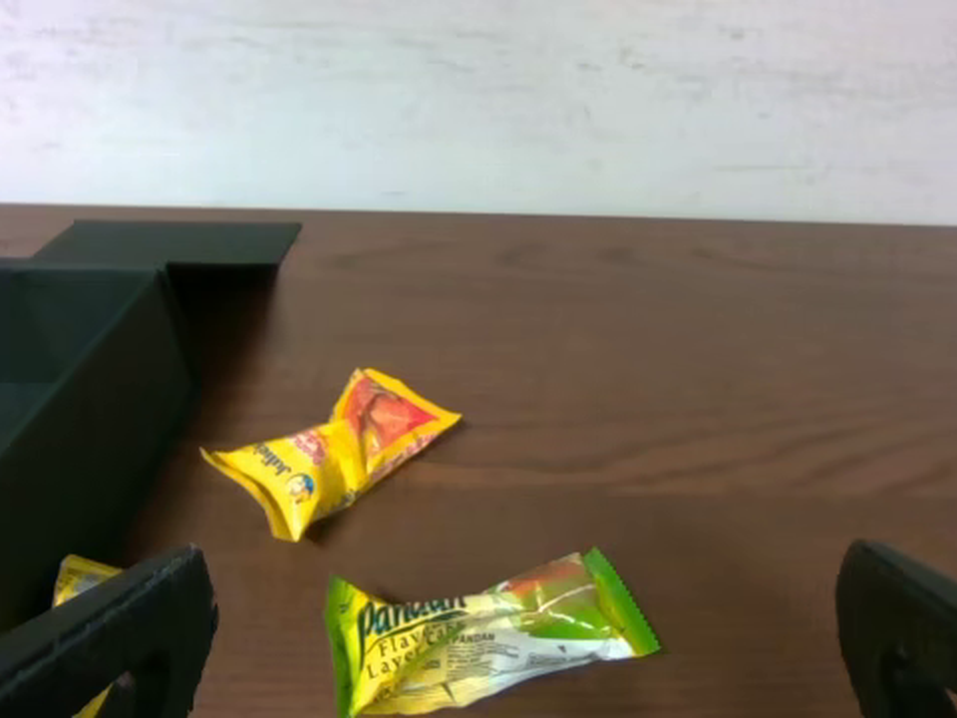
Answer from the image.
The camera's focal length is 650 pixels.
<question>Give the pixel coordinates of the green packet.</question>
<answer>487,627</answer>
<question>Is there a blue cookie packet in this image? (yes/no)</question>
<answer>no</answer>
